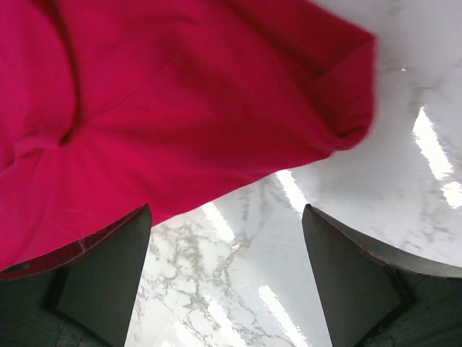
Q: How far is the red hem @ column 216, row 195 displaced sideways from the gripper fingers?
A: left 0.006 metres
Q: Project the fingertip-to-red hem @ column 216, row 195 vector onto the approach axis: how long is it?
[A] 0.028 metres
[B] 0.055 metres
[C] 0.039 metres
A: [A] 0.028 metres
